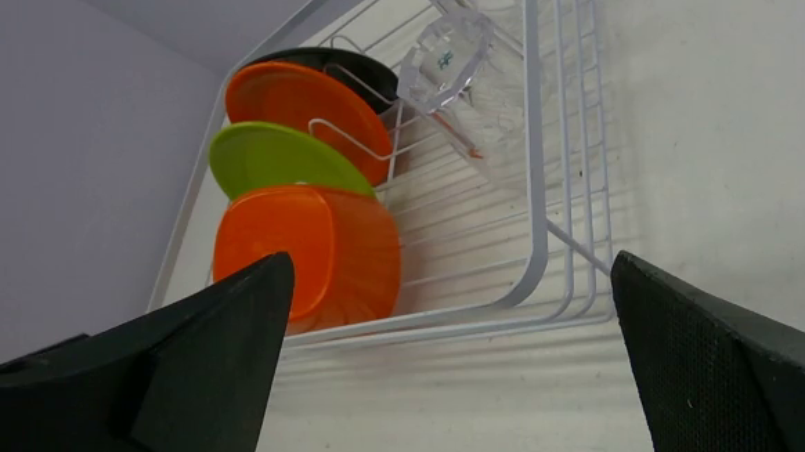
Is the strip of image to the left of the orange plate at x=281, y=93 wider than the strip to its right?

No

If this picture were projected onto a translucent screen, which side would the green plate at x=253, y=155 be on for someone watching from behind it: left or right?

Right

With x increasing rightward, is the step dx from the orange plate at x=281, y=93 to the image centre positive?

Yes

